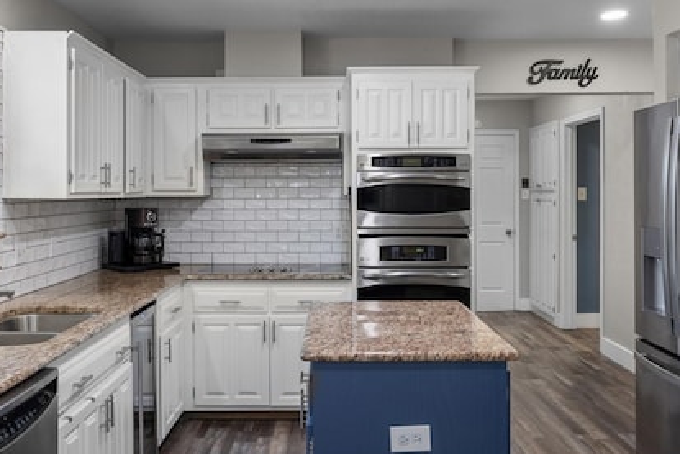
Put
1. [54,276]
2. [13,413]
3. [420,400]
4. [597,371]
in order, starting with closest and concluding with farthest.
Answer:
[13,413], [420,400], [54,276], [597,371]

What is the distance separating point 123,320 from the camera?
3.04 m

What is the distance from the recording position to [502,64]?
533 centimetres

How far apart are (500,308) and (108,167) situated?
18.6 ft

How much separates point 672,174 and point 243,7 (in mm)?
2584

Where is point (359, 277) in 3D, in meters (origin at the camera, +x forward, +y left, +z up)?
(4.39, -0.12, -0.32)

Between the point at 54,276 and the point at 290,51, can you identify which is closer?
the point at 54,276

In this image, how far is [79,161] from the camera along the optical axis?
3378mm

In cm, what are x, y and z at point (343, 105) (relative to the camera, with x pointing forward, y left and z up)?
(464, -2, 80)

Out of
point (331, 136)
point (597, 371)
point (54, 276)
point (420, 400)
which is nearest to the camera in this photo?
point (420, 400)

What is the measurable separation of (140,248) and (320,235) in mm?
1266

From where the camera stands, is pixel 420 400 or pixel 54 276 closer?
pixel 420 400

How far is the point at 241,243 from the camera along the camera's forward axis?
198 inches

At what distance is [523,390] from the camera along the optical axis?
5.13 meters

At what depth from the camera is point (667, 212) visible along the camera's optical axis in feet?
9.55

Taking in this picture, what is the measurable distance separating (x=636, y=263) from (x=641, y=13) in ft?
6.81

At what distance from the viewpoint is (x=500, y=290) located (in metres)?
8.37

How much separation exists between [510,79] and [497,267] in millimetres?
3444

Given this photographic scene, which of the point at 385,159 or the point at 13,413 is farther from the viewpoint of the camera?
the point at 385,159

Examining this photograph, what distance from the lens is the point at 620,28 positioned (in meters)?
5.01

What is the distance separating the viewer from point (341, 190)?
504 centimetres

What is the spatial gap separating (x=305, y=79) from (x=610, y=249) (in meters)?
3.01

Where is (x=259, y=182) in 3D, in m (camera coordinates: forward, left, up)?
(5.02, 0.58, 0.32)
